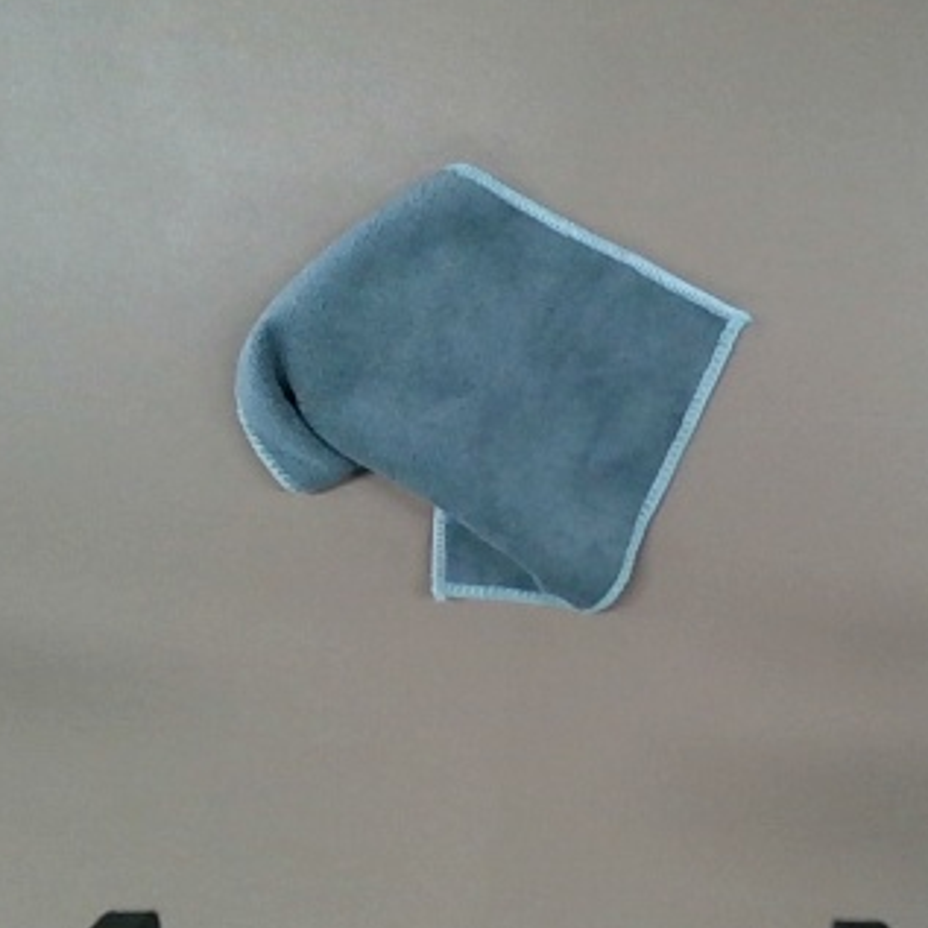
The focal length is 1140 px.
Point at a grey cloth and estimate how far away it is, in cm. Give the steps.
Pixel: (478, 352)
Endpoints: (284, 289), (663, 494)
Span in pixels = √((663 − 284)² + (494 − 289)²) = 431 px
Real span ≈ 19.7 cm
Distance = focal length × real span / span in pixels = 1140 × 19.7 / 431 = 52.1 cm
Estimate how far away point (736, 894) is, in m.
0.56
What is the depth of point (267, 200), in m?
0.52
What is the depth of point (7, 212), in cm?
51.7
